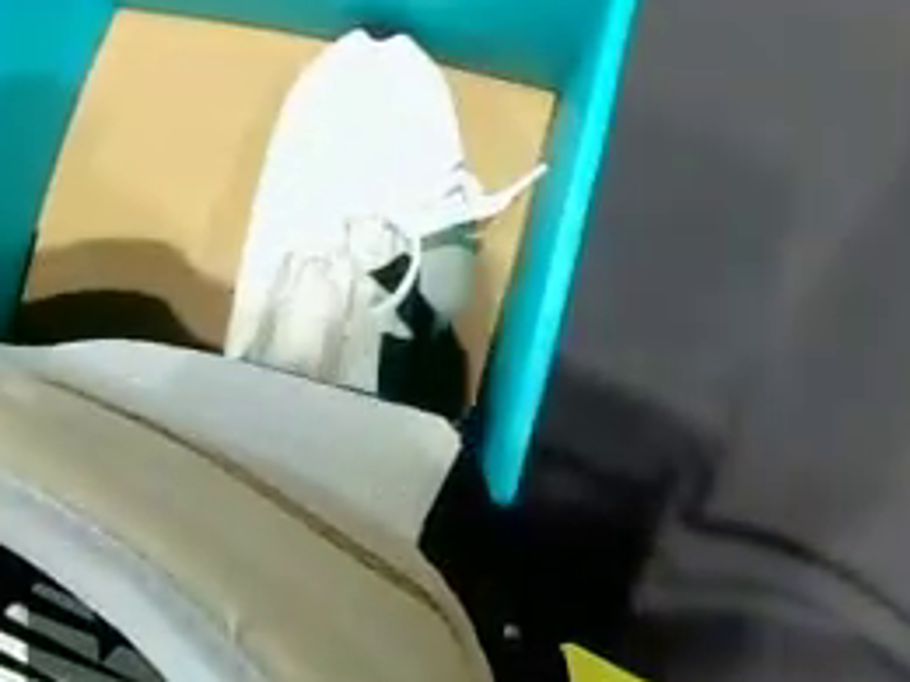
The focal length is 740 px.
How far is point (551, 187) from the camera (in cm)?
31.8
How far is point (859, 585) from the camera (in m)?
0.427
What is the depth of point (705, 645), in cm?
41.9
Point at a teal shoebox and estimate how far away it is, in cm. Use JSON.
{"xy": [120, 33], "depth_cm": 36.9}
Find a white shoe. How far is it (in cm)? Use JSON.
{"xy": [369, 190], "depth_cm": 30.8}
